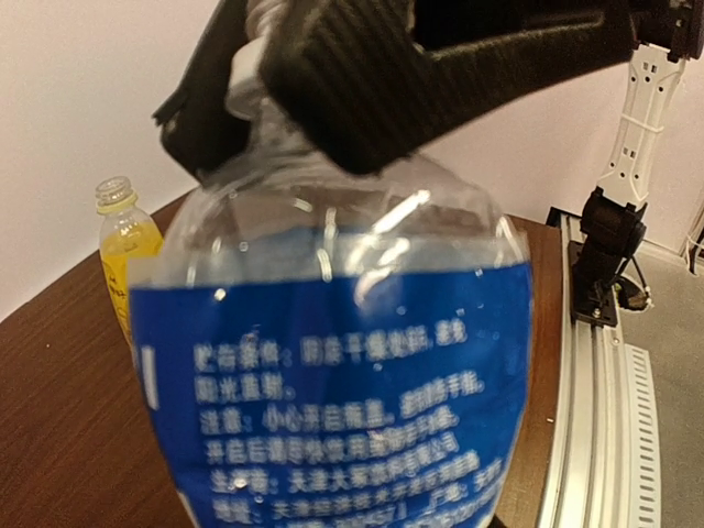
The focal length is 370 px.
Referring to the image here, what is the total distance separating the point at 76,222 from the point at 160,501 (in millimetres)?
488

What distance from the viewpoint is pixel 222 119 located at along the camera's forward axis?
58mm

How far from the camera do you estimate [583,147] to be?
56.8cm

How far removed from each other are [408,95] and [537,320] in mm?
447

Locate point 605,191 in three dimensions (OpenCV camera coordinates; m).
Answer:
(0.302, -0.104, 0.383)

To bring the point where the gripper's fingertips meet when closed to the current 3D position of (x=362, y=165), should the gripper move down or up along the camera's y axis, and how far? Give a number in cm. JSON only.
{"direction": "up", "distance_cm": 6.4}

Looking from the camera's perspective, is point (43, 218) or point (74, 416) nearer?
point (74, 416)

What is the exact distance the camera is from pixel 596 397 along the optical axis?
32.6cm

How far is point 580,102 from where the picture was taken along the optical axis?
526 mm

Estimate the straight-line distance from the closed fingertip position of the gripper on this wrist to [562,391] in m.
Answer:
0.326

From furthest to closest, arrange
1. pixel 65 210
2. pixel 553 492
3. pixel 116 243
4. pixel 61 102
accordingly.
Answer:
pixel 65 210 → pixel 61 102 → pixel 553 492 → pixel 116 243

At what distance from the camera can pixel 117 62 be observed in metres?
0.463

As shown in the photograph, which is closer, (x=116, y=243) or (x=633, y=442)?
(x=116, y=243)

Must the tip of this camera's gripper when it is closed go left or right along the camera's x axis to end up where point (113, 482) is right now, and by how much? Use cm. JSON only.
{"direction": "left", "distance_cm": 22.1}

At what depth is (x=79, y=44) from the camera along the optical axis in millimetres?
387

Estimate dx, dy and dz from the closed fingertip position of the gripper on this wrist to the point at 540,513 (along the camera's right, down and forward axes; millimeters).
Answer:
(147, 144, 146)

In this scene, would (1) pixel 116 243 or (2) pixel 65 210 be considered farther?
(2) pixel 65 210

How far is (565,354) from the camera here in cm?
37.6

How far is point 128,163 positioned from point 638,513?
33.84 inches

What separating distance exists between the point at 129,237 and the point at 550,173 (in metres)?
0.675

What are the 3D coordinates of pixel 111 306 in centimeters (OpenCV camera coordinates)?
(-33.5, 4.1, 41.9)

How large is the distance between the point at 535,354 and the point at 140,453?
41.7 centimetres

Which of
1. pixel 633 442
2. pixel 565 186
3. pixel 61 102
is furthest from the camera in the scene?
pixel 565 186

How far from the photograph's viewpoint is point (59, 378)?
0.320 meters

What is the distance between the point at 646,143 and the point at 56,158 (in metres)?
0.809

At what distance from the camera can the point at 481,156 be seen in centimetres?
65.7

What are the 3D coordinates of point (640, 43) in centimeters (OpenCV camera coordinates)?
(30.4, -25.3, 26.8)
